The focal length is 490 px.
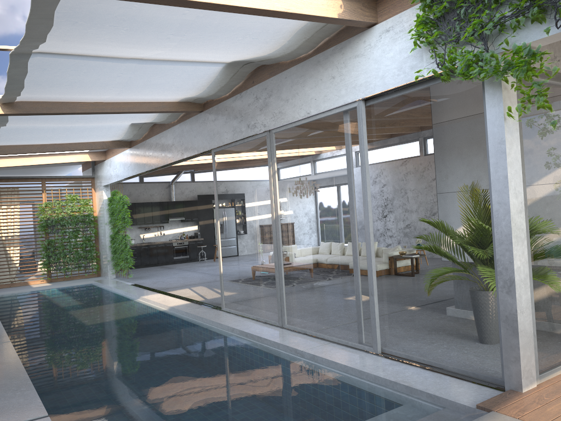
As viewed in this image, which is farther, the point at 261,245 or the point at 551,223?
the point at 261,245

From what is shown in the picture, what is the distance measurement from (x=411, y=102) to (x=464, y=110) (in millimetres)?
617

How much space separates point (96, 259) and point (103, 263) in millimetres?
375

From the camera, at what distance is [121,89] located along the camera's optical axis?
6.67 meters

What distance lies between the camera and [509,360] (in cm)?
393

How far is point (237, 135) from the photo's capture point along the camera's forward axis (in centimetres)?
747

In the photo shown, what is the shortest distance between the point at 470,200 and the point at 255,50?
2962mm

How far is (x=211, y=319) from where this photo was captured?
7546 millimetres

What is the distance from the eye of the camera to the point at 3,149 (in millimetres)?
10432

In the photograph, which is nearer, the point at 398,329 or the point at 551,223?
the point at 551,223

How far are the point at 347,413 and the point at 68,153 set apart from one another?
11912 mm

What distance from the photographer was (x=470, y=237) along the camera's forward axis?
4283 millimetres

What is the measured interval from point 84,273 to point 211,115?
8.98 meters

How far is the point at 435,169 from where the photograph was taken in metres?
4.56

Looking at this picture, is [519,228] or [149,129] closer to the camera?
[519,228]

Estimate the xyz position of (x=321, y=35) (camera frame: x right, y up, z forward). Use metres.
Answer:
(0.47, 1.98, 5.53)

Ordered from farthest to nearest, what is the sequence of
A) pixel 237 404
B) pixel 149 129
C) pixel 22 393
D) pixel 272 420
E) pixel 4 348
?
pixel 149 129
pixel 4 348
pixel 22 393
pixel 237 404
pixel 272 420

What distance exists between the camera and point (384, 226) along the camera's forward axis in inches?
202

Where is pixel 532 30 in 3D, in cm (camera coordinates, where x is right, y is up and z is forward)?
(189, 134, 364)

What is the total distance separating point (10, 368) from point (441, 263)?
4.87 meters

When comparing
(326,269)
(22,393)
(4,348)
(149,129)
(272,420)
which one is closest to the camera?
(272,420)

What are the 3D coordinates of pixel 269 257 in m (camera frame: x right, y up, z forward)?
(-0.16, -0.67, 6.91)

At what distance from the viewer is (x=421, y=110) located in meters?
4.66
